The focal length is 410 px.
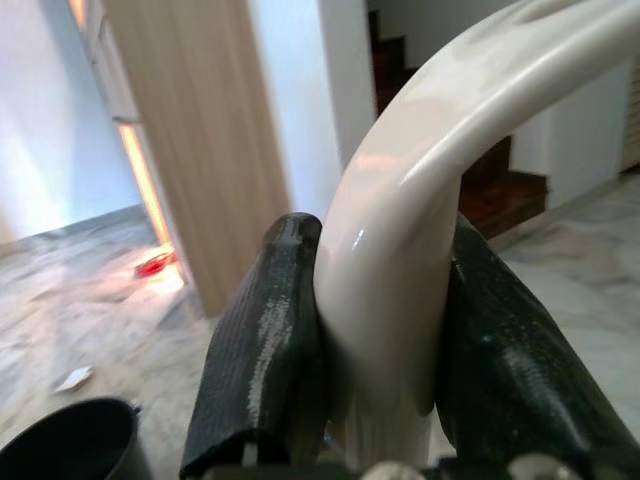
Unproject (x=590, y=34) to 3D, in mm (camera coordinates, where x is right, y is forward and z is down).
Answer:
(50, 76, -37)

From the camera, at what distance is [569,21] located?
7.8 cm

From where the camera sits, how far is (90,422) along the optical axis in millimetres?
858

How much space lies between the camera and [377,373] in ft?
0.211

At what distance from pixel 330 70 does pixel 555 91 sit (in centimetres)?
101.6

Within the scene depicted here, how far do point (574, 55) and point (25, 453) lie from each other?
108.9 cm

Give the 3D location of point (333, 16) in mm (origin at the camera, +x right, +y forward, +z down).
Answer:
(29, 993, -534)

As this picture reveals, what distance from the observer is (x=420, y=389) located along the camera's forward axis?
0.217ft

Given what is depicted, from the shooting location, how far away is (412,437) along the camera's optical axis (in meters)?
0.072

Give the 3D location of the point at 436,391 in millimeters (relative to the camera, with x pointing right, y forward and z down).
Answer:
(19, 68, 27)

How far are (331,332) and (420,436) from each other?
2.9 centimetres

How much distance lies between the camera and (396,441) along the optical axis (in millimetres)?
71

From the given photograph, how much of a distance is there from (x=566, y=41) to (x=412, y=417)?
76 mm

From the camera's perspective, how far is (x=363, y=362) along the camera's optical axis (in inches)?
2.52

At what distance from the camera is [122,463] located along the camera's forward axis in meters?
0.737

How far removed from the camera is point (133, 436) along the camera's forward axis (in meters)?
0.775
